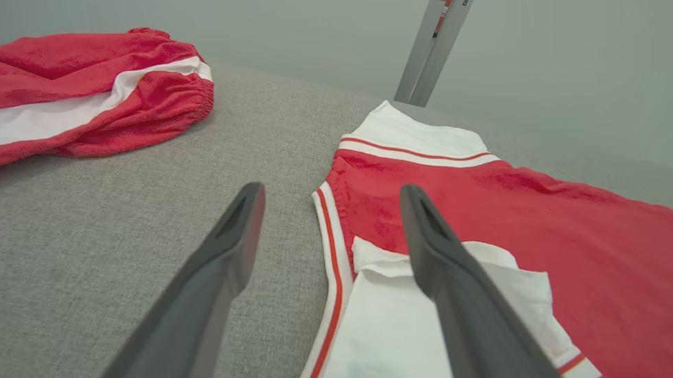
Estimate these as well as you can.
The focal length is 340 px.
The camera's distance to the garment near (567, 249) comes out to 10.6 inches.
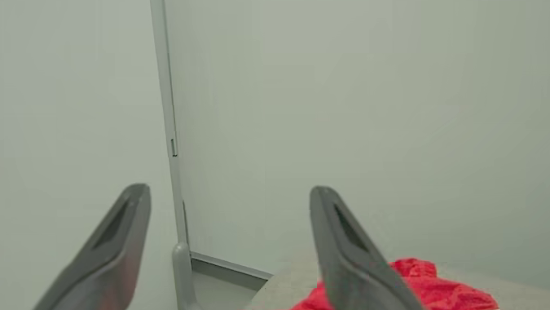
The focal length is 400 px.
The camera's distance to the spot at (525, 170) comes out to 27.5 inches.
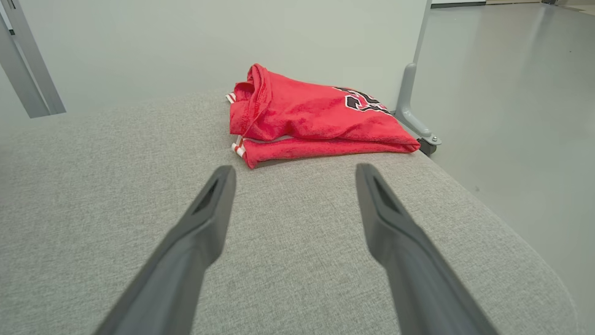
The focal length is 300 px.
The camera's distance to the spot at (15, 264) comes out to 8.1 inches.
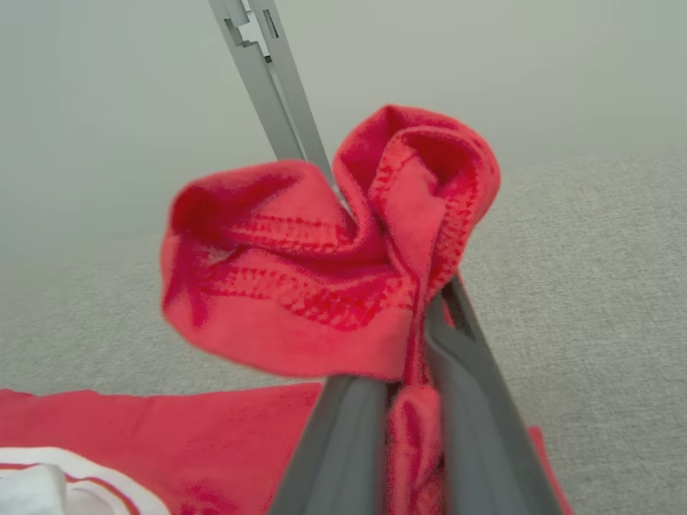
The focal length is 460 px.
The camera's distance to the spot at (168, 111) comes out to 27.1 inches.
